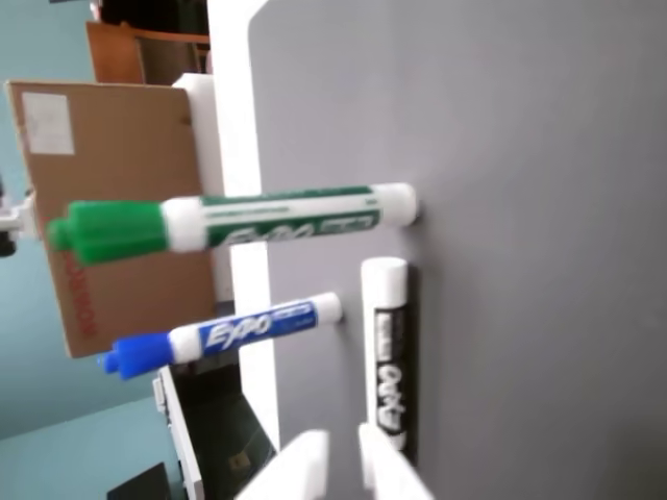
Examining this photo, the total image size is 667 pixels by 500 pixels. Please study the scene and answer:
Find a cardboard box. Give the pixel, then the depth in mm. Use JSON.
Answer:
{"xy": [125, 146], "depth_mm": 537}

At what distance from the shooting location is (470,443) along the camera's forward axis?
13.7cm

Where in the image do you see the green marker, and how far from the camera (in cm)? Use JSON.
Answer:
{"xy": [261, 221], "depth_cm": 11.4}

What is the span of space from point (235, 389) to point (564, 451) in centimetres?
250.2

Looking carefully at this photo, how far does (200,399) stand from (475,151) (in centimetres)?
249.6

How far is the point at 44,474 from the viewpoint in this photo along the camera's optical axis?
209.4 centimetres

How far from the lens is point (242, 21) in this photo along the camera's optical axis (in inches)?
10.86

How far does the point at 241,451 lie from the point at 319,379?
208.8cm

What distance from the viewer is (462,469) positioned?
0.143 metres

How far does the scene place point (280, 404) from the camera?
13.08 inches

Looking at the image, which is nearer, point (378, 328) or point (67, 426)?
point (378, 328)

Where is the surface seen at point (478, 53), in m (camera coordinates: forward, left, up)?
(0.108, -0.044, 0.060)

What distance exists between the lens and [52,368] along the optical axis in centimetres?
241.2

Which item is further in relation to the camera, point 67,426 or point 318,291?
point 67,426

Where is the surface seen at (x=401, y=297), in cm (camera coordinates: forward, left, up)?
(14.7, -2.8, -1.7)

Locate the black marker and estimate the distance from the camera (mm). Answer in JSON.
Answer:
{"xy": [388, 354], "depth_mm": 150}

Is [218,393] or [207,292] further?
[218,393]

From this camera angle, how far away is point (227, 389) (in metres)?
2.340

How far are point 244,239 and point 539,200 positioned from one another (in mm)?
87

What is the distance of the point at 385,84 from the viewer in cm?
14.7
